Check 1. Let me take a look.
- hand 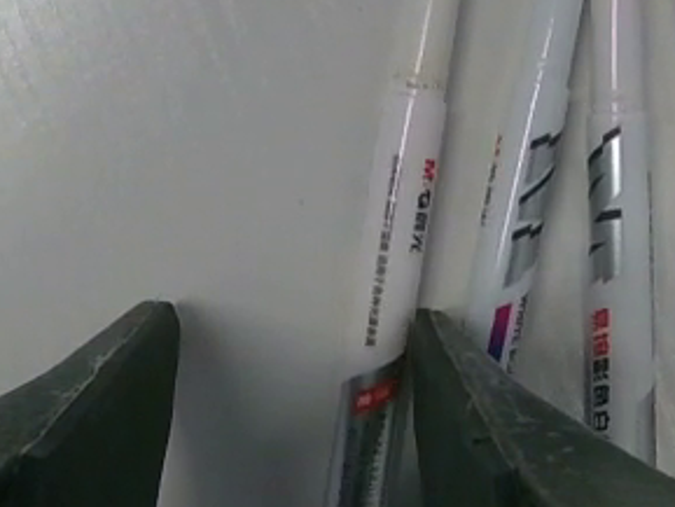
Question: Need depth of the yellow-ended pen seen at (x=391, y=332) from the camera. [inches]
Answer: ~6.0 inches

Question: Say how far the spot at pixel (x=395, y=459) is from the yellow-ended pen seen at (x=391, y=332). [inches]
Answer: ~0.8 inches

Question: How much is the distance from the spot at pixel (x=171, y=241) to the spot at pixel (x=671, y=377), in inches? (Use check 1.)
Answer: ~3.4 inches

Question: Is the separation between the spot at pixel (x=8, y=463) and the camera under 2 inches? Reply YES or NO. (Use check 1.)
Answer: NO

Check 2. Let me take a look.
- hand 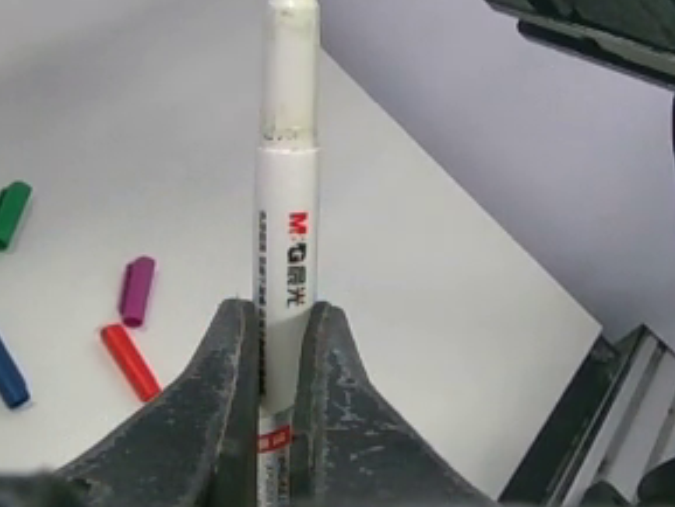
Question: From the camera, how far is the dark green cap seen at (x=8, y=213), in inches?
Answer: ~18.1 inches

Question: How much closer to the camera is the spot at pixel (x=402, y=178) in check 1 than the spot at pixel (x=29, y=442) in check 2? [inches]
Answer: 9.9 inches

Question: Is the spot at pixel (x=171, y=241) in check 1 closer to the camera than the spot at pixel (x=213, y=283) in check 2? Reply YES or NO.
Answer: YES

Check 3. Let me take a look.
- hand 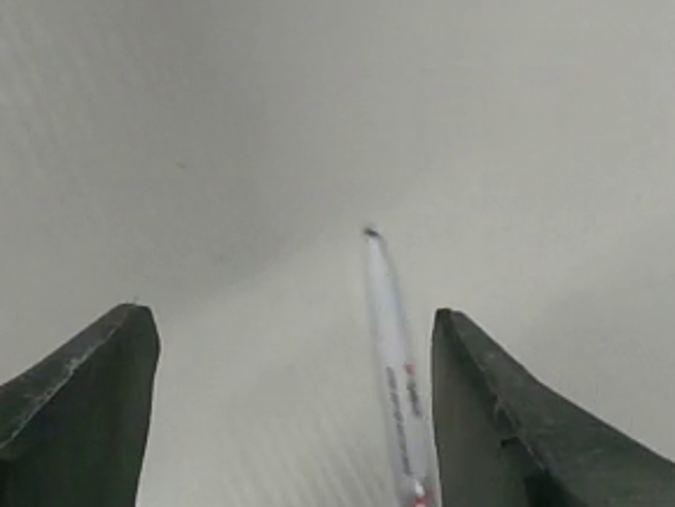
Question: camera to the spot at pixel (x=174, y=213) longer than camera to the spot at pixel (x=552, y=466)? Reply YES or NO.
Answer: YES

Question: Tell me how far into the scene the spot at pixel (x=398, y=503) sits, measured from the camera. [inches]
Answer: ~10.4 inches

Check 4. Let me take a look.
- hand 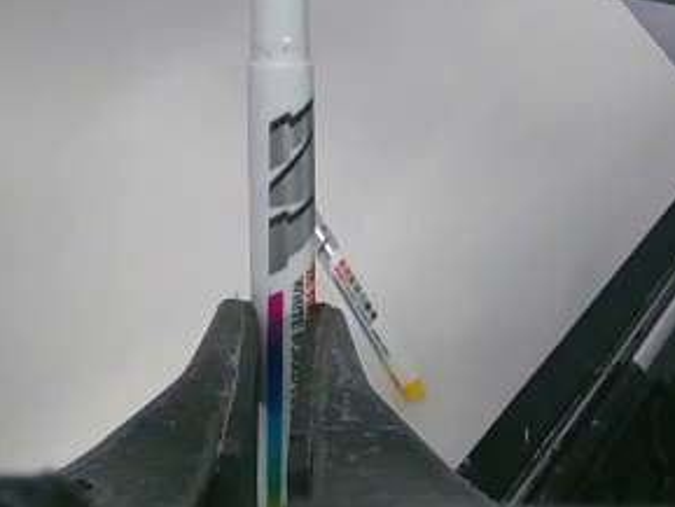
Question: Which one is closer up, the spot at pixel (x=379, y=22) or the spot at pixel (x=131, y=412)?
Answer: The spot at pixel (x=131, y=412)

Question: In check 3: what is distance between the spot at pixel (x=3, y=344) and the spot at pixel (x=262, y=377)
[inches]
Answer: ~2.7 inches

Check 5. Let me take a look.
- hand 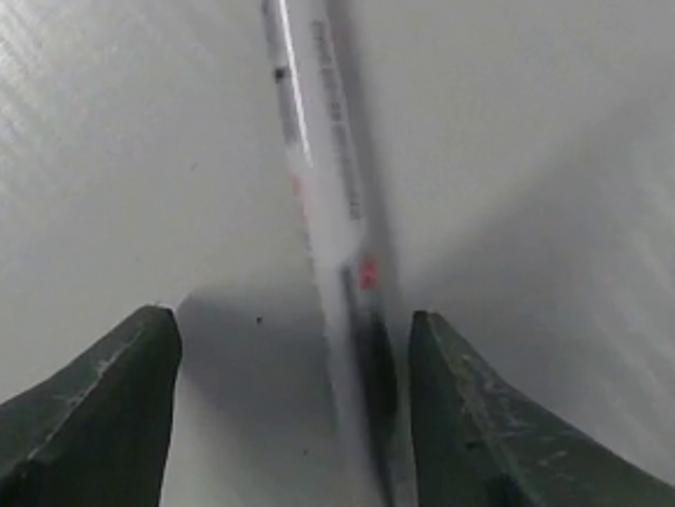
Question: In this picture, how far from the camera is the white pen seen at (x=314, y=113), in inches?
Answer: ~5.6 inches

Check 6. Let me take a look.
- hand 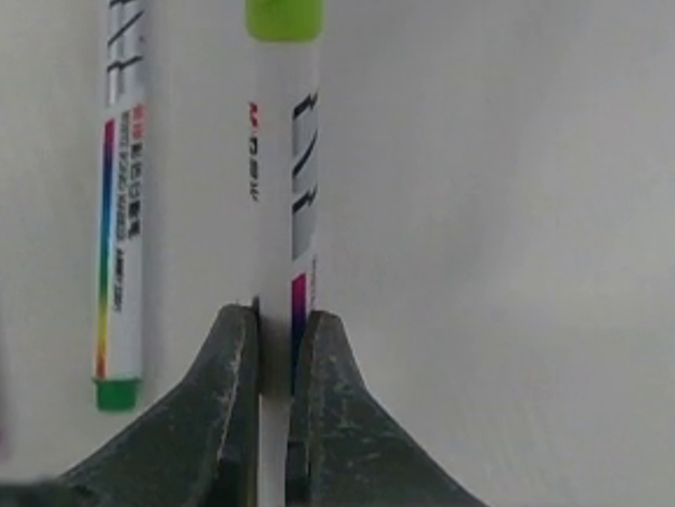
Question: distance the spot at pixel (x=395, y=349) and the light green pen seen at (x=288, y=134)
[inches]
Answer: ~3.8 inches

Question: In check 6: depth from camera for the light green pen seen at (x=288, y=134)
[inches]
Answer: ~5.2 inches

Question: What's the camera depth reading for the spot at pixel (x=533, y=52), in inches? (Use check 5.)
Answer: ~5.5 inches

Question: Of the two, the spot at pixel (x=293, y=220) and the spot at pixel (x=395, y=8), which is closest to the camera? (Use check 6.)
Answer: The spot at pixel (x=293, y=220)

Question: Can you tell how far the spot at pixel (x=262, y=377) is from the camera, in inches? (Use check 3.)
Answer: ~10.1 inches

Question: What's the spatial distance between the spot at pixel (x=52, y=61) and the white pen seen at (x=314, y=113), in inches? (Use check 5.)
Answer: ~1.7 inches

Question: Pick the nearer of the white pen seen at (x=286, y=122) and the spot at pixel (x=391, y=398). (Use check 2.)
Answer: The white pen seen at (x=286, y=122)

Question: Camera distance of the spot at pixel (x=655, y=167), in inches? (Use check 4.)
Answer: ~22.0 inches

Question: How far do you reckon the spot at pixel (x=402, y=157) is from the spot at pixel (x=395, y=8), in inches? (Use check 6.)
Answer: ~1.4 inches

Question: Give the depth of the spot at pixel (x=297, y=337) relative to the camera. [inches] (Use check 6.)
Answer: ~5.2 inches

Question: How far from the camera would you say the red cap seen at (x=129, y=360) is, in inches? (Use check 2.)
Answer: ~17.6 inches

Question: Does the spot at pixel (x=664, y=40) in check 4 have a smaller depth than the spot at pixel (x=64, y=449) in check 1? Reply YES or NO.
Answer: NO

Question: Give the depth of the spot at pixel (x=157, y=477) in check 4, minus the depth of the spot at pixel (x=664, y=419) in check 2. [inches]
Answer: -23.5 inches

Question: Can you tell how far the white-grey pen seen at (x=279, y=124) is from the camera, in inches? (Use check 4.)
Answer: ~5.3 inches

